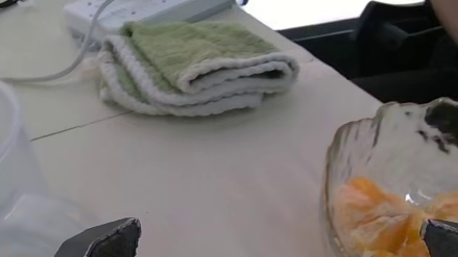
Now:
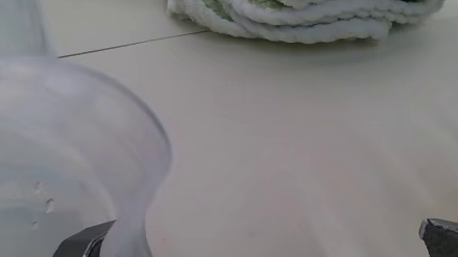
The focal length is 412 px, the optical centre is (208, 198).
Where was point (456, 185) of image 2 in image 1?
[305, 204]
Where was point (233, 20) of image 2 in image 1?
[149, 103]
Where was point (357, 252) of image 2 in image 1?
[239, 254]
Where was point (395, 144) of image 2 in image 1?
[266, 181]
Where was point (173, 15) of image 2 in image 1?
[105, 101]
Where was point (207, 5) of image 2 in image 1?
[129, 94]
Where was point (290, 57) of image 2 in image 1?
[193, 126]
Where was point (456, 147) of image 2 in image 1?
[306, 178]
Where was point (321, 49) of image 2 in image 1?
[216, 117]
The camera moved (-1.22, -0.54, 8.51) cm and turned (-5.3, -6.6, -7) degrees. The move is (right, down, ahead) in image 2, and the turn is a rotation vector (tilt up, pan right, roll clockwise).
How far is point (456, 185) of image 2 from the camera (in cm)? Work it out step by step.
Match in image 1: (305, 204)
Lens distortion: small
Corrected for the turn = (305, 204) rotated by (5.3, 6.6, 7) degrees = (358, 181)
Disparity in x = 358 - 456 = -98 px
Pixels from centre = 358 - 208 = 150 px
Depth = (focal length * move right - pixels from centre * move ahead) / disparity = (412 * (-1.22) - 150 * 8.51) / (-98) = (-502.64 - 1276.5) / (-98) = -1779.14 / (-98) = 18.2 cm
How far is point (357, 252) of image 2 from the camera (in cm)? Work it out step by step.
Match in image 1: (239, 254)
Lens distortion: small
Corrected for the turn = (239, 254) rotated by (5.3, 6.6, 7) degrees = (282, 222)
Disparity in x = 282 - 357 = -75 px
Pixels from centre = 282 - 208 = 74 px
Depth = (focal length * move right - pixels from centre * move ahead) / disparity = (412 * (-1.22) - 74 * 8.51) / (-75) = (-502.64 - 629.74) / (-75) = -1132.38 / (-75) = 15.1 cm
